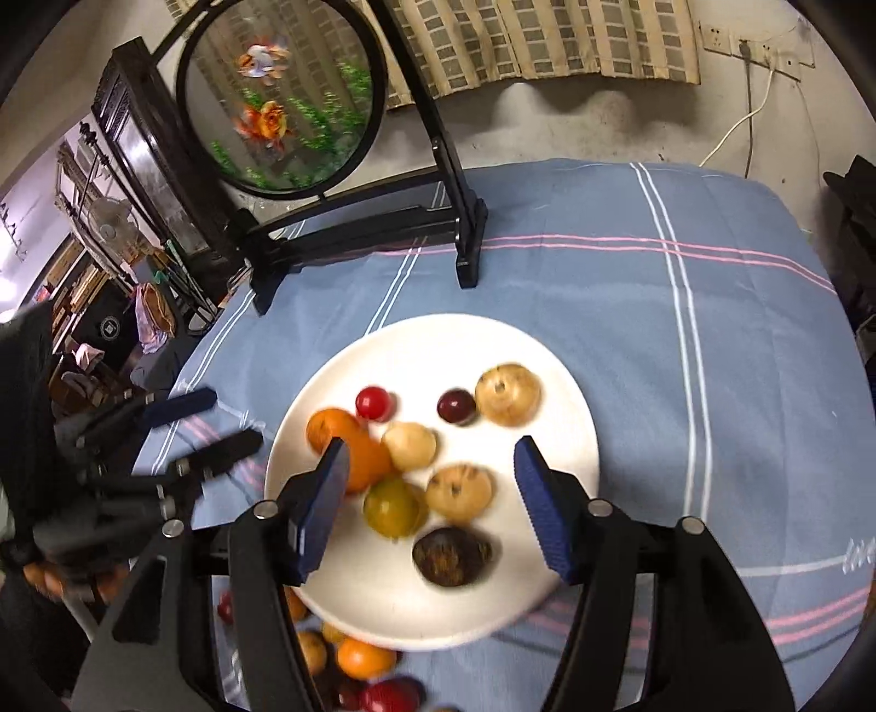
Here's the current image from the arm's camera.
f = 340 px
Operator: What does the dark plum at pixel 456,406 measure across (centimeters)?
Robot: About 2.8cm
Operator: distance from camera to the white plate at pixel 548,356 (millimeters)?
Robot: About 228mm
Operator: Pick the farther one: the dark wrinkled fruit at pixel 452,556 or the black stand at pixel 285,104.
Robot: The black stand
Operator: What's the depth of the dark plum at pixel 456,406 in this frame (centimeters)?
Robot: About 23.6cm
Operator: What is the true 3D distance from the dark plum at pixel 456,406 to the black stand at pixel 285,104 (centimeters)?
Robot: About 36.4cm
